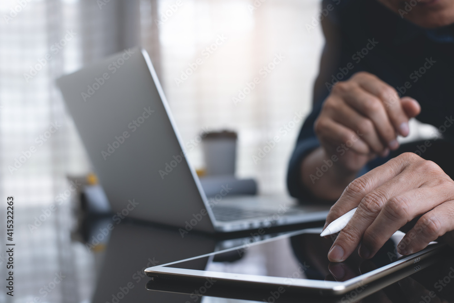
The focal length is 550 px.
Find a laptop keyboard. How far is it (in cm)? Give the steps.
Pixel: (238, 213)
Endpoints: (213, 212), (275, 213)
Apparent span = √((275 − 213)² + (213 − 212)²) = 62 px
Physical span ≈ 7.5 cm
Depth = focal length × physical span ÷ apparent span = 550 × 7.5 ÷ 62 = 66.5 cm
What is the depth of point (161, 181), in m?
0.559
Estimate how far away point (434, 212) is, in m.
0.395
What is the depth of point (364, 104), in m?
0.649
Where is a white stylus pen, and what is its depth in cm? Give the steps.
Pixel: (338, 223)
Endpoints: (320, 236), (357, 207)
Apparent span = √((357 − 320)² + (236 − 207)²) = 47 px
Physical span ≈ 3.4 cm
Depth = focal length × physical span ÷ apparent span = 550 × 3.4 ÷ 47 = 39.8 cm
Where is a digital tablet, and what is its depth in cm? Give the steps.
Pixel: (285, 266)
Endpoints: (149, 276), (442, 251)
Apparent span = √((442 − 149)² + (276 − 251)²) = 294 px
Physical span ≈ 20.2 cm
Depth = focal length × physical span ÷ apparent span = 550 × 20.2 ÷ 294 = 37.8 cm
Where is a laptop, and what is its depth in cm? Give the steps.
Pixel: (156, 155)
Endpoints: (62, 77), (249, 229)
Apparent span = √((249 − 62)² + (229 − 77)²) = 241 px
Physical span ≈ 25.9 cm
Depth = focal length × physical span ÷ apparent span = 550 × 25.9 ÷ 241 = 59.1 cm
